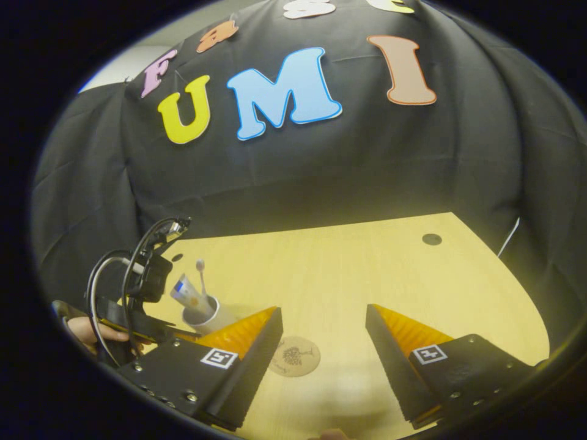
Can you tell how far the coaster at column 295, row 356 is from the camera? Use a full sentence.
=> Relative to the camera, the coaster at column 295, row 356 sits at a depth of 0.232m.
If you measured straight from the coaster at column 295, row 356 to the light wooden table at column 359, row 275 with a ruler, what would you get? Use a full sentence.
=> The light wooden table at column 359, row 275 lies at a distance from the coaster at column 295, row 356 of about 0.229m.
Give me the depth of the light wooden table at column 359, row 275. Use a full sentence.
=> The camera is separated from the light wooden table at column 359, row 275 by 0.380m.
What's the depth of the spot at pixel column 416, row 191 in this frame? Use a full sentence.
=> The spot at pixel column 416, row 191 is at a depth of 0.497m.
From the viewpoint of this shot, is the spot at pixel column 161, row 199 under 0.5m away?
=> No.
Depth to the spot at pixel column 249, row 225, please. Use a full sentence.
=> The distance between the lens and the spot at pixel column 249, row 225 is 0.760m.
